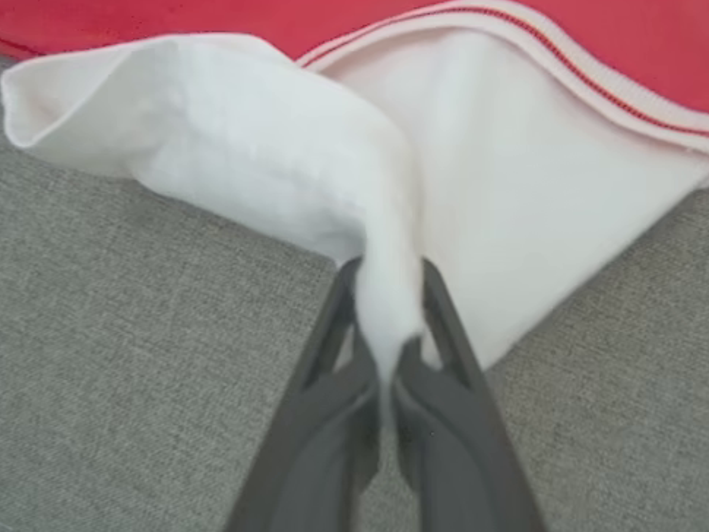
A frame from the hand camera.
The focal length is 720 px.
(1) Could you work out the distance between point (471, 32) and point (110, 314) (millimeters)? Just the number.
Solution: 108
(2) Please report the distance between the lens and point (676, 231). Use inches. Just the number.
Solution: 6.5
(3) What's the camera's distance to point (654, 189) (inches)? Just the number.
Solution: 5.6
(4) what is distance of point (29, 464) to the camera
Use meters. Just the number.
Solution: 0.183
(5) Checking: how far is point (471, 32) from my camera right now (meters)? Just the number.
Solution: 0.147
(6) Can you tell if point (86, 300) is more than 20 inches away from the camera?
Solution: nope
